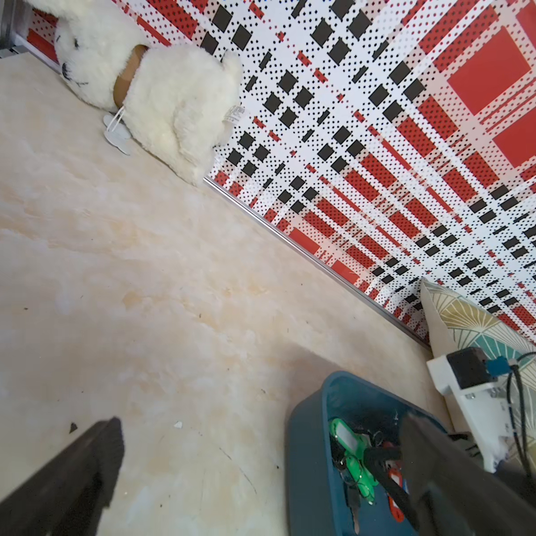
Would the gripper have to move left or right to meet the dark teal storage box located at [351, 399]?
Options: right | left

right

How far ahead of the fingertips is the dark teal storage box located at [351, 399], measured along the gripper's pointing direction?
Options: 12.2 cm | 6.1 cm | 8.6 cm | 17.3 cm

17.3 cm

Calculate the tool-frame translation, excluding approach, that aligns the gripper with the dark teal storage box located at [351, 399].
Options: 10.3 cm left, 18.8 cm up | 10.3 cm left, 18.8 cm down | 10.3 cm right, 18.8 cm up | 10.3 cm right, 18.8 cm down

10.3 cm right, 18.8 cm down

